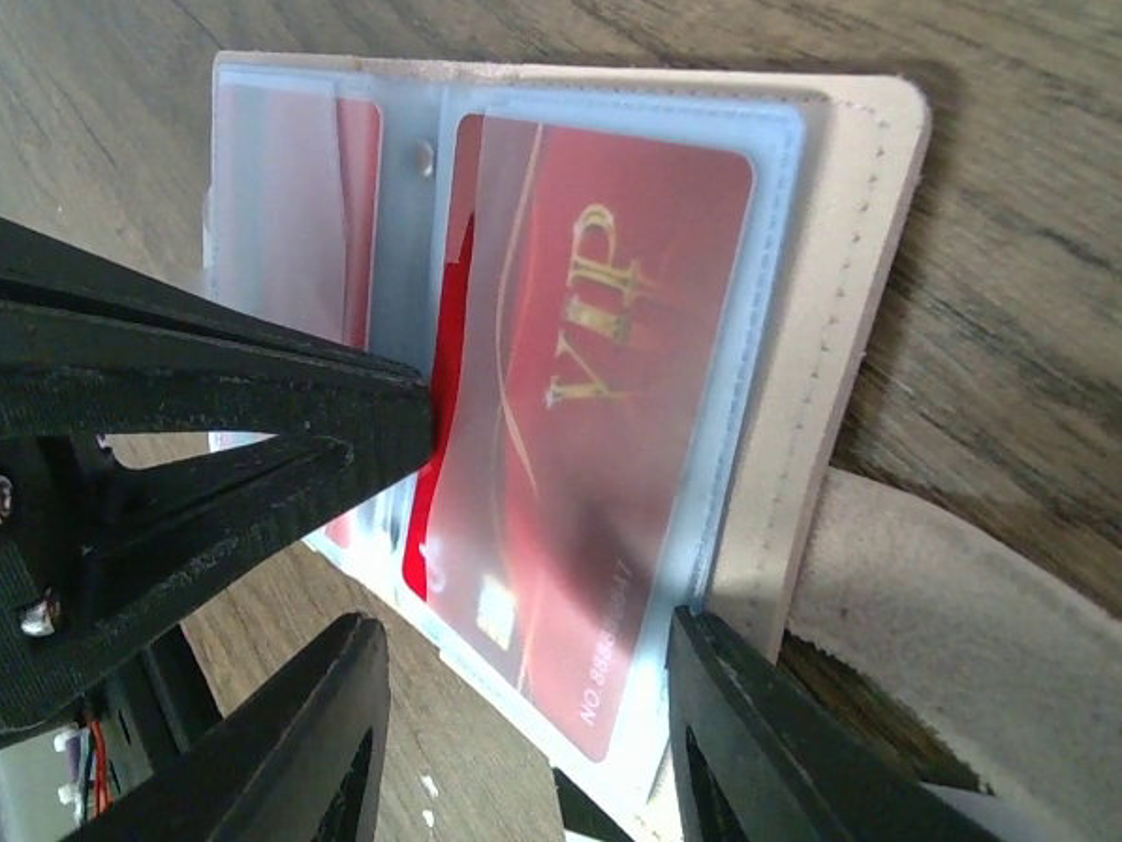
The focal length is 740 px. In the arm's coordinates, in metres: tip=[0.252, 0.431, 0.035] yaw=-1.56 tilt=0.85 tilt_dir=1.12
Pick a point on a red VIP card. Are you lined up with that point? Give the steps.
Red VIP card: pixel (596, 373)
Spot straight below the gripper: (597, 625)
Error right in the image ~ 0.001 m
Error up in the image ~ 0.036 m
Image right, in the arm's axes = (cos(yaw), sin(yaw)) = (cos(-1.56), sin(-1.56)) = (0.011, -1.000)
Image up, in the arm's axes = (-sin(yaw), cos(yaw)) = (1.000, 0.011)
Move = error right * image right + error up * image up = 0.001 * (0.011, -1.000) + 0.036 * (1.000, 0.011) = (0.036, -0.001) m
Goal = tip + move = (0.252, 0.431) + (0.036, -0.001) = (0.288, 0.430) m
Distance to move = sqrt(0.036**2 + (-0.001)**2) = 0.036 m
Lined up (within 0.02 m)? 0.036 >= 0.02, so no
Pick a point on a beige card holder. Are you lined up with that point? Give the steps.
Beige card holder: pixel (859, 316)
Spot straight below the gripper: (597, 625)
Error right in the image ~ 0.034 m
Error up in the image ~ 0.044 m
Image right, in the arm's axes = (cos(yaw), sin(yaw)) = (cos(-1.56), sin(-1.56)) = (0.011, -1.000)
Image up, in the arm's axes = (-sin(yaw), cos(yaw)) = (1.000, 0.011)
Move = error right * image right + error up * image up = 0.034 * (0.011, -1.000) + 0.044 * (1.000, 0.011) = (0.044, -0.034) m
Goal = tip + move = (0.252, 0.431) + (0.044, -0.034) = (0.296, 0.397) m
Distance to move = sqrt(0.044**2 + (-0.034)**2) = 0.056 m
Lined up (within 0.02 m)? 0.056 >= 0.02, so no
